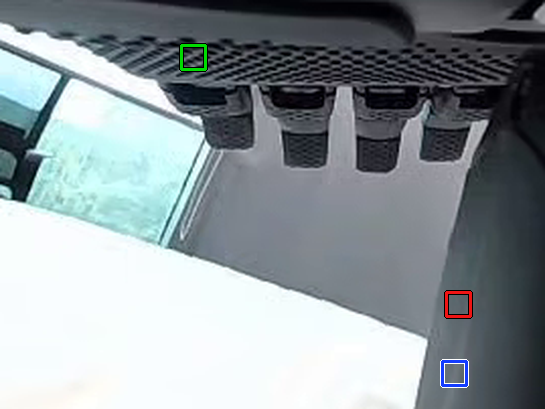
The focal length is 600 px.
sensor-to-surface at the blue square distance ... 2.4 inches.
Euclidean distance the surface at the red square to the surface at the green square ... 1.7 inches.
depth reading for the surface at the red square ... 2.5 inches.
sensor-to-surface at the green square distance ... 3.0 inches.
